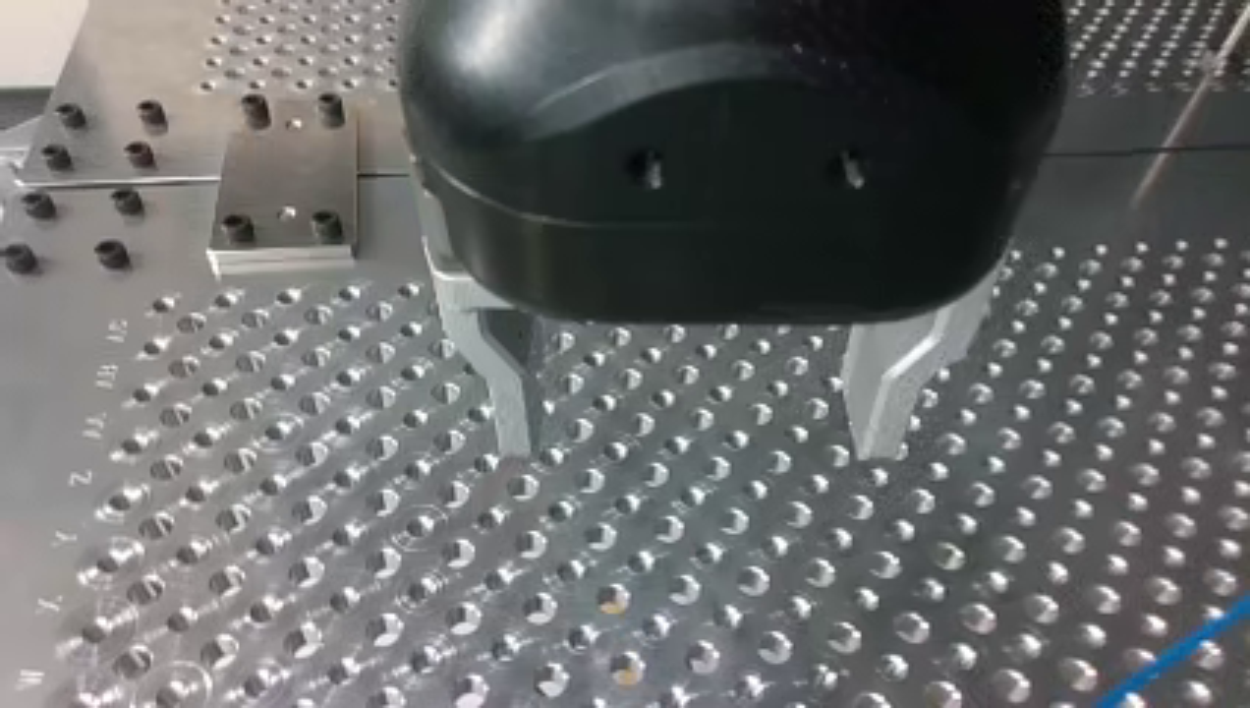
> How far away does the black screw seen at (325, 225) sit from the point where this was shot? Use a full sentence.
The distance from the camera to the black screw seen at (325, 225) comes out to 12.8 inches.
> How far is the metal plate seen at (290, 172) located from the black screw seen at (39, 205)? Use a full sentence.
The metal plate seen at (290, 172) and the black screw seen at (39, 205) are 3.4 inches apart.
